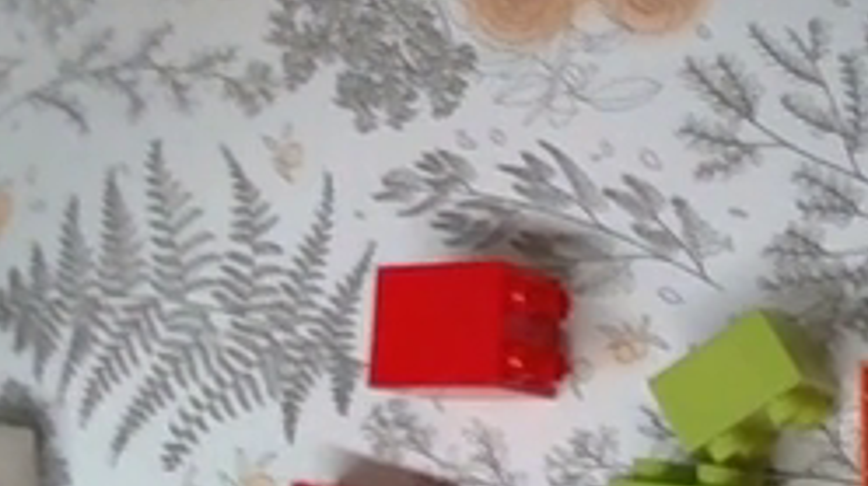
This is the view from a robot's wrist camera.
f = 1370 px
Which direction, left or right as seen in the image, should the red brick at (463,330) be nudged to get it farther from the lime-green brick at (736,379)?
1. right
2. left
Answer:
2. left
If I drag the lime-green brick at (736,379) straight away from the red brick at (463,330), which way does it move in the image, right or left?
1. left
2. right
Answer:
2. right
